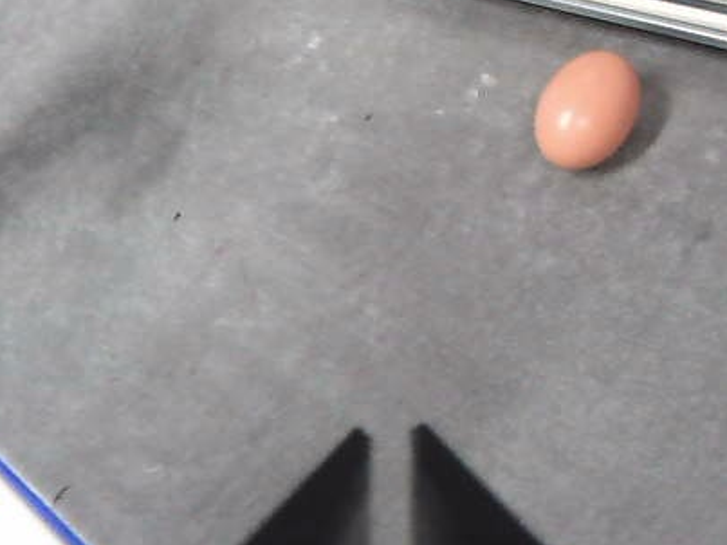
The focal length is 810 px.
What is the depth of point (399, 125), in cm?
43.8
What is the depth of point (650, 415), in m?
0.314
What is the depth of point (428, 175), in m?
0.413
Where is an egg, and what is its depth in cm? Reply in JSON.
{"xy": [587, 105], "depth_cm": 35.9}
